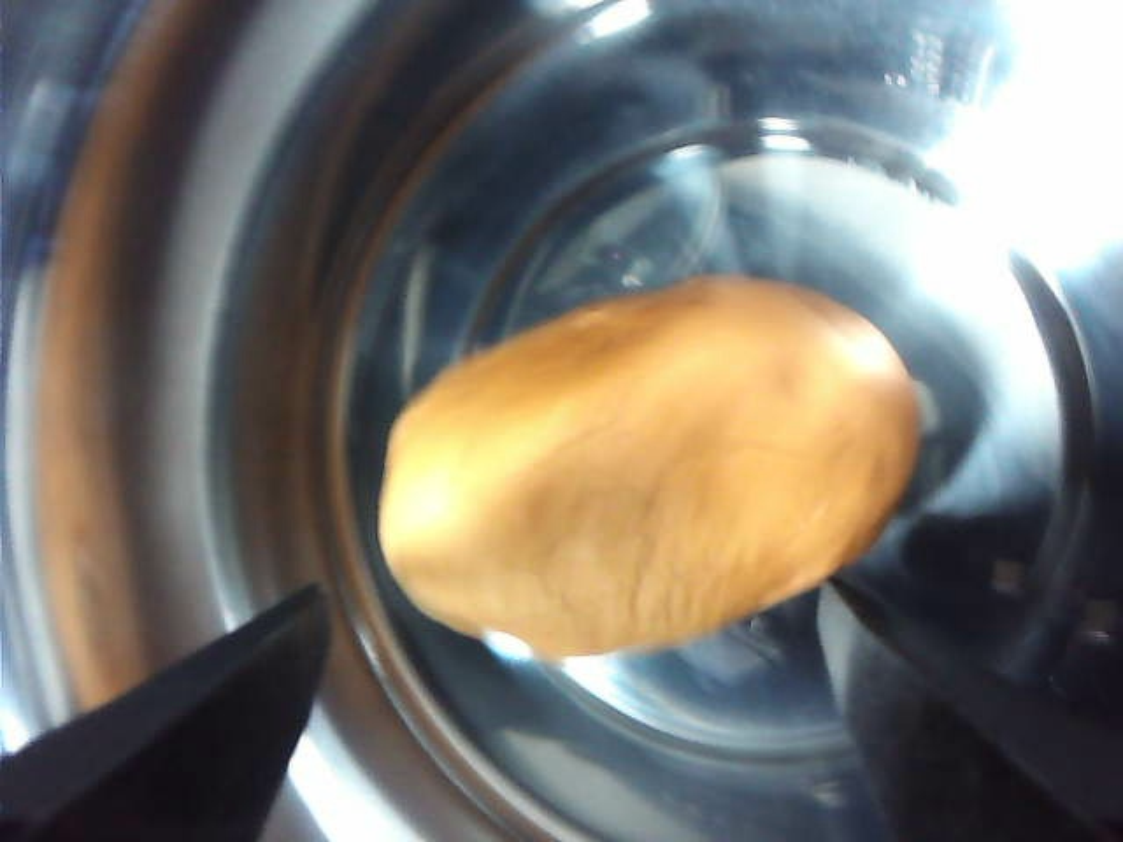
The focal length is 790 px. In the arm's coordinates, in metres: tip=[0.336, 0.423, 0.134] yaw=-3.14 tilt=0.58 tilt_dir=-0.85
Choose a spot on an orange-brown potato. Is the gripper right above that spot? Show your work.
Orange-brown potato: pixel (658, 465)
Where the gripper would land: (582, 608)
Error right in the image ≈ 0.015 m
Error up in the image ≈ 0.022 m
Image right, in the arm's axes = (cos(yaw), sin(yaw)) = (cos(-3.14), sin(-3.14)) = (-1.000, -0.002)
Image up, in the arm's axes = (-sin(yaw), cos(yaw)) = (0.002, -1.000)
Move = error right × image right + error up × image up = 0.015 × (-1.000, -0.002) + 0.022 × (0.002, -1.000) = (-0.015, -0.022) m
Target = tip + move = (0.336, 0.423) + (-0.015, -0.022) = (0.321, 0.401) m
Length of the move = √((-0.015)² + (-0.022)²) = 0.027 m
Lined up (within 0.02 m)? 0.027 ≥ 0.02, so no
